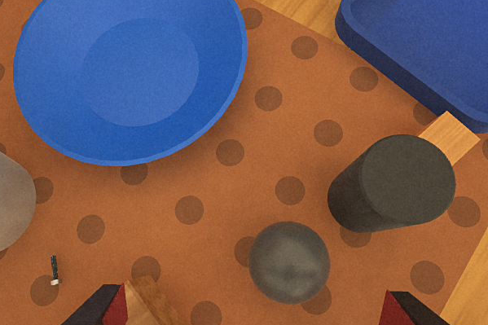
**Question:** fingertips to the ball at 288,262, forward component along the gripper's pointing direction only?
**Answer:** About 1.3 cm along the axis.

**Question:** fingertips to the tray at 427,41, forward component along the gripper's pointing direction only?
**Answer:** About 10.9 cm along the axis.

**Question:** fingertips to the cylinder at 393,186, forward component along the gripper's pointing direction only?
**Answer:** About 1.6 cm along the axis.

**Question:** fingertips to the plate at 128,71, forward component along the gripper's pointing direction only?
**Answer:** About 11.0 cm along the axis.

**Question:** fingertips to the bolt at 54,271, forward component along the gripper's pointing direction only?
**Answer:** About 4.6 cm along the axis.

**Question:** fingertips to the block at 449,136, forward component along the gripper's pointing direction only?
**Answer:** About 5.7 cm along the axis.

